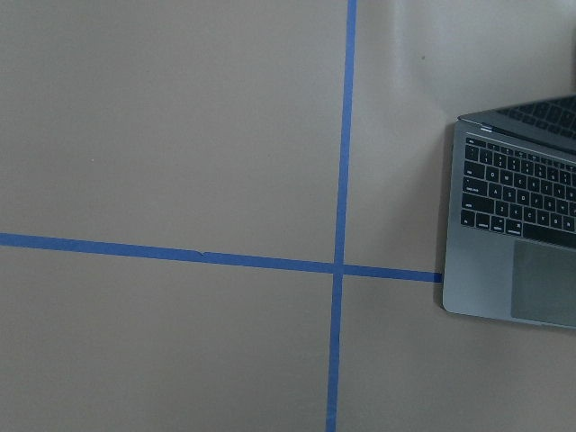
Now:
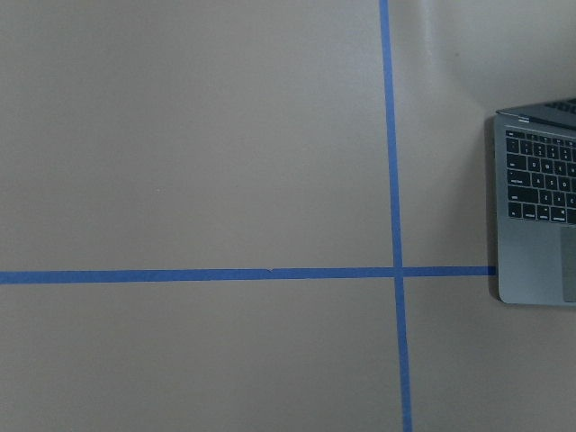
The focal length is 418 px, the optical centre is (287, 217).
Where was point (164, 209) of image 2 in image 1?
[96, 179]
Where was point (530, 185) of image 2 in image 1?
[486, 195]
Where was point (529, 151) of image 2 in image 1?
[489, 161]
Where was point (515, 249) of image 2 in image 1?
[464, 258]
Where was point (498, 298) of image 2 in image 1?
[441, 306]
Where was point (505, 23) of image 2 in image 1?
[476, 31]
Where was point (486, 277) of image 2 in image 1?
[432, 284]
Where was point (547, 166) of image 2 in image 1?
[507, 178]
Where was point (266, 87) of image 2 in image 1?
[219, 68]
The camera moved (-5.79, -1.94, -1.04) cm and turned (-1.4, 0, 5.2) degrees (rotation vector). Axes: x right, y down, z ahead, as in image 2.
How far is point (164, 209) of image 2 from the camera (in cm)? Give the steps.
Same point in image 1: (96, 179)
Lens distortion: small
With the camera's turn undone = (96, 179) rotated by (1.4, 0, -5.2) degrees = (92, 186)
Shift in x = 92 - 164 = -72 px
Pixels from centre = 92 - 287 = -195 px
Depth = (focal length × move right - pixels from centre × move ahead) / shift = (418 × (-5.79) - (-195) × (-1.04)) / (-72) = (-2420.22 - 202.8) / (-72) = -2623.02 / (-72) = 36.4 cm
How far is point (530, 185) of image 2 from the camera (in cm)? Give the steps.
Same point in image 1: (486, 195)
Lens distortion: small
With the camera's turn undone = (486, 195) rotated by (1.4, 0, -5.2) degrees = (483, 167)
Shift in x = 483 - 530 = -47 px
Pixels from centre = 483 - 287 = 196 px
Depth = (focal length × move right - pixels from centre × move ahead) / shift = (418 × (-5.79) - 196 × (-1.04)) / (-47) = (-2420.22 - (-203.84)) / (-47) = -2216.38 / (-47) = 47.2 cm
